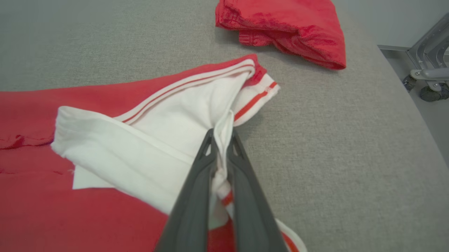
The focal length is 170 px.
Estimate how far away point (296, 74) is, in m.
0.202
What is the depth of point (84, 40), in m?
0.225
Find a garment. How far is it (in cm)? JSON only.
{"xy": [296, 25], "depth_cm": 17.5}
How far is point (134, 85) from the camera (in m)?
0.176
